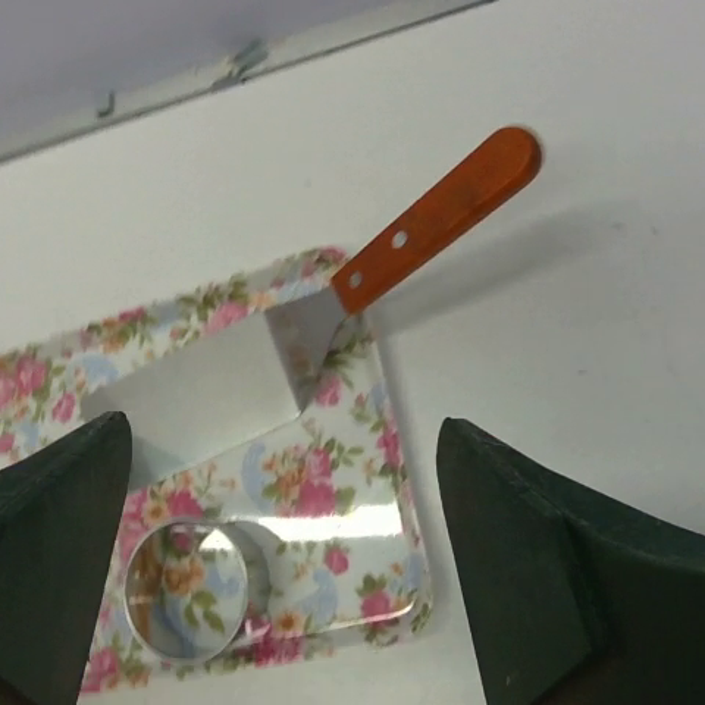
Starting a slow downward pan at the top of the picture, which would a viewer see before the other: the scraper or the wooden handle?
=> the wooden handle
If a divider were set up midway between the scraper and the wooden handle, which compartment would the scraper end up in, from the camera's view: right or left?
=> left
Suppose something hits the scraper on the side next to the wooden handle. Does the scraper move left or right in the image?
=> left
